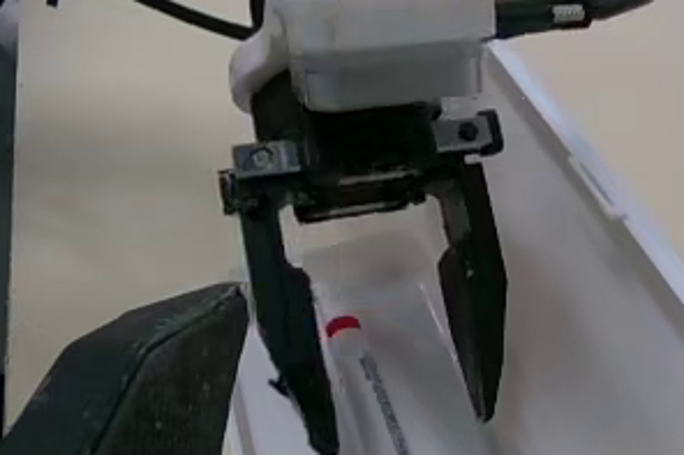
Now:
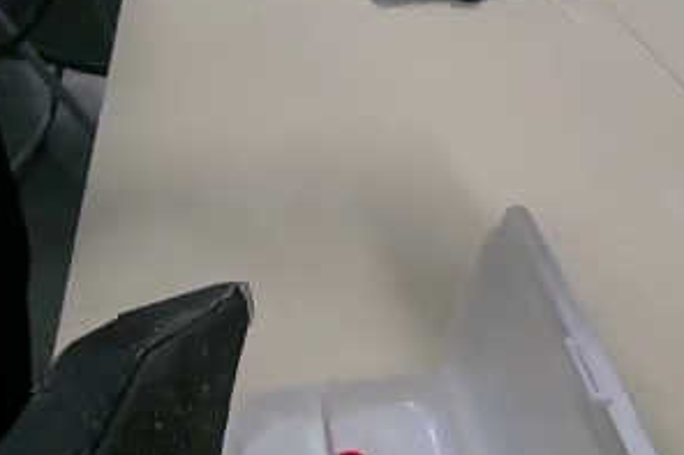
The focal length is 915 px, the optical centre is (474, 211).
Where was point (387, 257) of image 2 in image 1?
hidden
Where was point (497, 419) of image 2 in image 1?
hidden
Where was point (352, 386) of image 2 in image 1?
[335, 254]
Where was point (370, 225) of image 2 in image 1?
hidden
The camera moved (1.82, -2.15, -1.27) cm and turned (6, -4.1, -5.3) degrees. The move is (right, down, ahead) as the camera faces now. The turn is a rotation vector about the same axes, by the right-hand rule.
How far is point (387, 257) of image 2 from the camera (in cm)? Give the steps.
Match in image 1: hidden, so can't triangulate
Depth by eye ≈ 45.6 cm
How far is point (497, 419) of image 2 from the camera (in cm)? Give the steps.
Match in image 1: hidden, so can't triangulate
Depth by eye ≈ 33.6 cm
